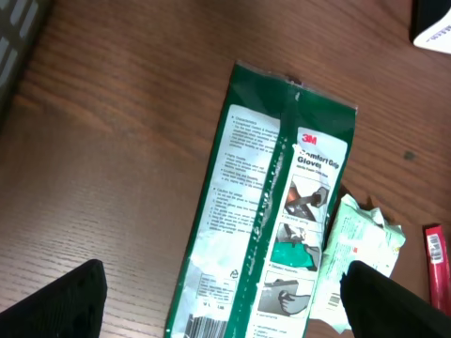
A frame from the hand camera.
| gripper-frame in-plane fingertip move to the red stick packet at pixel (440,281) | right by 0.26 m, down by 0.20 m |
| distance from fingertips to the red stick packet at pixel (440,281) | 0.38 m |
